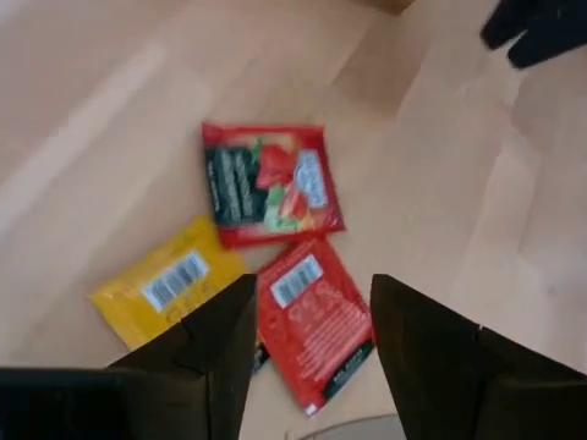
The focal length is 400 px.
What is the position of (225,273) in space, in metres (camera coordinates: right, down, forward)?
(-0.032, 0.025, 0.186)

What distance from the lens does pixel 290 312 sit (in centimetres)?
19.5

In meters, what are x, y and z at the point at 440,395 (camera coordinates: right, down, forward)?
(0.026, 0.031, 0.072)

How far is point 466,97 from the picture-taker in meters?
0.320

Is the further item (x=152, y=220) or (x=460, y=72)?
(x=460, y=72)

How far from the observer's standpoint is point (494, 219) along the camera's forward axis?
302mm

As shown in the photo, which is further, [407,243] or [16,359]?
[407,243]

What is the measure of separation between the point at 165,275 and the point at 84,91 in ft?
0.307

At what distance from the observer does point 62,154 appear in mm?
166

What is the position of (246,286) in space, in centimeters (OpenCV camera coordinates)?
(-1.2, 1.7, 10.0)

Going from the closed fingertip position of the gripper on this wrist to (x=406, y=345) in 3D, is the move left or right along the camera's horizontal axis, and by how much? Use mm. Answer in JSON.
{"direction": "right", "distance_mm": 21}

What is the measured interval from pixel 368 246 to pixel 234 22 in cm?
15.3

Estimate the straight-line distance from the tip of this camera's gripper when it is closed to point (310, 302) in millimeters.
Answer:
96

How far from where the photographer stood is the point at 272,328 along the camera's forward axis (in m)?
0.188

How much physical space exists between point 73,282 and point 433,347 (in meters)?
0.142

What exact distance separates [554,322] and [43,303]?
0.338 metres

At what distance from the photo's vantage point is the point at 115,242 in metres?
0.168

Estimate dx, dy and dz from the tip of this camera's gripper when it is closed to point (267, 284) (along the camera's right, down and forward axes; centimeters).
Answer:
(-1.6, 1.1, 8.3)

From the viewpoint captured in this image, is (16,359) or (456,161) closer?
(16,359)

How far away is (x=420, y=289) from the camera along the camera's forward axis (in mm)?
250

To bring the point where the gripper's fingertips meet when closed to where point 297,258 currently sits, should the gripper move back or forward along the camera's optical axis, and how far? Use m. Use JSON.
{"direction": "forward", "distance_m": 0.097}

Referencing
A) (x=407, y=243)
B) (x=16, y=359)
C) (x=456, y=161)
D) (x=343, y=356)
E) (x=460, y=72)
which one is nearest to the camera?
(x=16, y=359)

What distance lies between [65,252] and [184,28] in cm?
13.4

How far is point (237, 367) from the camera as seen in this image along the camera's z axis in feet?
0.291

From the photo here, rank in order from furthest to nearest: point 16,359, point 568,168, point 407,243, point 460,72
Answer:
point 568,168
point 460,72
point 407,243
point 16,359

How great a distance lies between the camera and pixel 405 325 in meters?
0.085

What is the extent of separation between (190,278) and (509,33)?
162 millimetres
